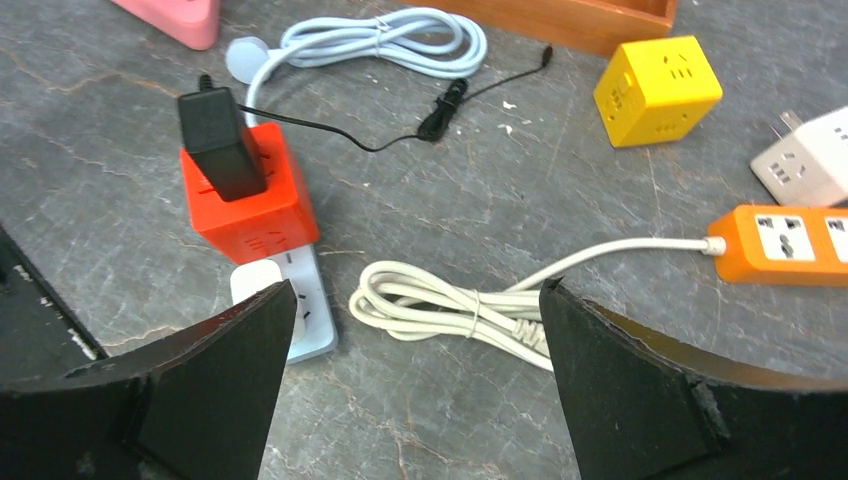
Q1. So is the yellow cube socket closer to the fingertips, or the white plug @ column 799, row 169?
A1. yellow cube socket

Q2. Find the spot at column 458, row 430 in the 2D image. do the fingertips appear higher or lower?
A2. higher

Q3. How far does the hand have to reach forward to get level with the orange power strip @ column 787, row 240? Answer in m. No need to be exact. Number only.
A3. 0.11

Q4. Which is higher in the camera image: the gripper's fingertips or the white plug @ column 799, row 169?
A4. the white plug @ column 799, row 169

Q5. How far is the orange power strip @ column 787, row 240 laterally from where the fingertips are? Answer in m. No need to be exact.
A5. right: 0.25

